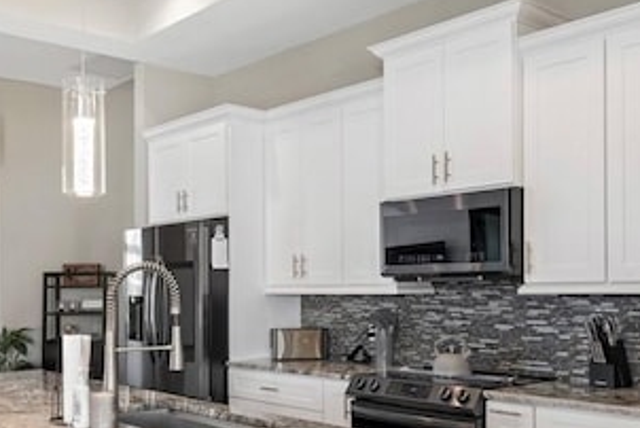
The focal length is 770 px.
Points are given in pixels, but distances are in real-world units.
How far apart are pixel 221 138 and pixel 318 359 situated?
154cm

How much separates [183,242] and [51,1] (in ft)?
5.66

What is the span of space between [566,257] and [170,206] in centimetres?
277

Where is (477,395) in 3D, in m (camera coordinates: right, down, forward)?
(0.67, 0.78, 3.34)

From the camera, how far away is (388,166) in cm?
418

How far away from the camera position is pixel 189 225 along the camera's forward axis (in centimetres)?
496

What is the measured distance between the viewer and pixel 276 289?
4938 millimetres

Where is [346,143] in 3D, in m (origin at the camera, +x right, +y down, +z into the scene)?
(0.14, -0.41, 4.58)

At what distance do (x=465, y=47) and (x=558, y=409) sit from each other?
5.79 ft

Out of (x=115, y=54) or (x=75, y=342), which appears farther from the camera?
(x=115, y=54)

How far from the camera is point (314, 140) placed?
15.7 ft

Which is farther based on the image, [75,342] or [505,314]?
[505,314]

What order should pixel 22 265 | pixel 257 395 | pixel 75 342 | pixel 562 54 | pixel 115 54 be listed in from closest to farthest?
pixel 75 342, pixel 562 54, pixel 257 395, pixel 115 54, pixel 22 265

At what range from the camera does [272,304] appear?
5.07 meters

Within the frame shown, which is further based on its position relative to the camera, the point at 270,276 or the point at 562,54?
the point at 270,276

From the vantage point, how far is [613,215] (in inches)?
134

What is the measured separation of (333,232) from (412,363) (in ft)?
2.94

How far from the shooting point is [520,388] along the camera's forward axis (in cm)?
342

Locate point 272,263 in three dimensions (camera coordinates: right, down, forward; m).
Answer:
(-0.32, 0.33, 4.98)

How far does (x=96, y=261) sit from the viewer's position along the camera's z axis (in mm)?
6991

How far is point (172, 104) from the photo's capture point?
5.74 m

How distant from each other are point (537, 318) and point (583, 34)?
53.3 inches

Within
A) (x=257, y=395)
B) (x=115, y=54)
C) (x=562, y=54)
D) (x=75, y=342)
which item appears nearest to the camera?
(x=75, y=342)
